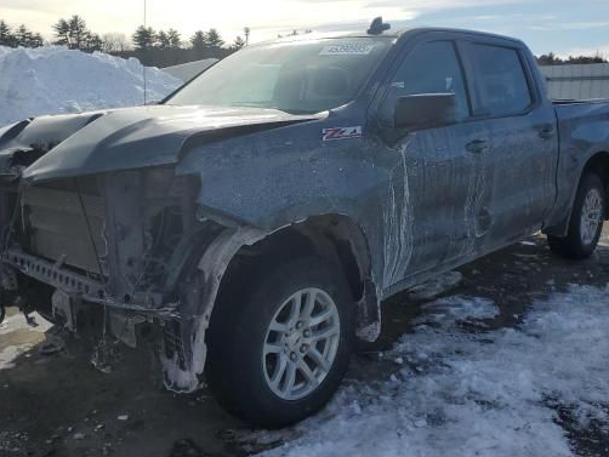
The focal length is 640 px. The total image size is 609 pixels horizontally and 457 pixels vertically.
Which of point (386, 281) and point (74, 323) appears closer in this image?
point (74, 323)

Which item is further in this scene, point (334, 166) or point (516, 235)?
point (516, 235)

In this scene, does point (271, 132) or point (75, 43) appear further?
point (75, 43)

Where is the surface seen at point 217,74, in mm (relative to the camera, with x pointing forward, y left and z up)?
(4624, 627, 1115)

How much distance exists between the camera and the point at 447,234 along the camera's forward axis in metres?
4.02

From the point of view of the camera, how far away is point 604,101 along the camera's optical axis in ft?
20.4

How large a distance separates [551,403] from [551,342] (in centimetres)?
88

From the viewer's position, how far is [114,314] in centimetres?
284

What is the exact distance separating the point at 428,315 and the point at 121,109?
2616 millimetres

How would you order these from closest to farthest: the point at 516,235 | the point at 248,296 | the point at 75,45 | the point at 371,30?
the point at 248,296, the point at 371,30, the point at 516,235, the point at 75,45

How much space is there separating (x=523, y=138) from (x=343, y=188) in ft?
6.97

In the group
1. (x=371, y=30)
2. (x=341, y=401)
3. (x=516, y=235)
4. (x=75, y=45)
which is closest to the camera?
(x=341, y=401)

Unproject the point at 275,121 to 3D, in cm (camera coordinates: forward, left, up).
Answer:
(299, 13, 50)

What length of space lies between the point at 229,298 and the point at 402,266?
1.23m

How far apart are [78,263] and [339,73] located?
71.3 inches

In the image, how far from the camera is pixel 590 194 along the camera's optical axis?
600cm

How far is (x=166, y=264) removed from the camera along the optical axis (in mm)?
2801

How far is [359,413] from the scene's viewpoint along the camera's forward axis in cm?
329

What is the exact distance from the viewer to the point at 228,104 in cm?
402

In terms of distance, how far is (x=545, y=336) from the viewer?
4295 millimetres

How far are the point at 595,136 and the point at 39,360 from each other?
16.3 ft

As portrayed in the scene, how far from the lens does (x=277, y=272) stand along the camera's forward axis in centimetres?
299

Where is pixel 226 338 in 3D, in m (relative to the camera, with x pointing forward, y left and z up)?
(2.89, 0.35, -0.50)
